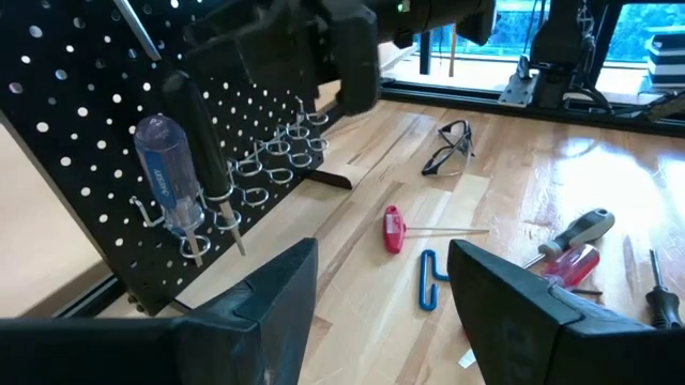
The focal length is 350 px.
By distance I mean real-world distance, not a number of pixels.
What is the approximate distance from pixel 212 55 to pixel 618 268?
41.7 centimetres

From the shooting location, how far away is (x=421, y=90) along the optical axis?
76.6cm

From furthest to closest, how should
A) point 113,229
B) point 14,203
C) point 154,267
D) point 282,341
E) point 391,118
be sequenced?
1. point 391,118
2. point 14,203
3. point 154,267
4. point 113,229
5. point 282,341

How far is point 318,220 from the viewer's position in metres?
0.452

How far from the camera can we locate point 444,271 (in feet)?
1.207

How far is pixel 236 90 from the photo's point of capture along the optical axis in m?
0.349

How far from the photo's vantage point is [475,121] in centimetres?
64.6

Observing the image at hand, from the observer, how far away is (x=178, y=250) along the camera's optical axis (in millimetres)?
330

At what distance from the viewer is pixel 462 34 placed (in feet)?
0.889

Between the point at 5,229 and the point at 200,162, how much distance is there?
16.04 inches

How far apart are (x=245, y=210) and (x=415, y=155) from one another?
295 mm

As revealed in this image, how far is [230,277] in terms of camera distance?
0.387 m

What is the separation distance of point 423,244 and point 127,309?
1.077 ft

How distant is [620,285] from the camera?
33.5cm

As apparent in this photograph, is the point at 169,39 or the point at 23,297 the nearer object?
the point at 169,39

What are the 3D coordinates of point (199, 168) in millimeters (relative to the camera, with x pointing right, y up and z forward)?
(-116, 22, 274)

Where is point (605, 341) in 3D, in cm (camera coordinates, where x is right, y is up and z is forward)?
(3.6, -2.0, 4.8)

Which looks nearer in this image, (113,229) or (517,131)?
(113,229)

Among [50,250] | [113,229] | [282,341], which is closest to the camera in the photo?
[282,341]

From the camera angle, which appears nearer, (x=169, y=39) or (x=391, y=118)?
(x=169, y=39)

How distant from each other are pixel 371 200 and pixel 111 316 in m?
0.328

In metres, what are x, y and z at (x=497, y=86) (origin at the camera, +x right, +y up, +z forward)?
(0.321, 0.232, 0.729)

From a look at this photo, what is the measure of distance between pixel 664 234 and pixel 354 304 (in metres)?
0.354
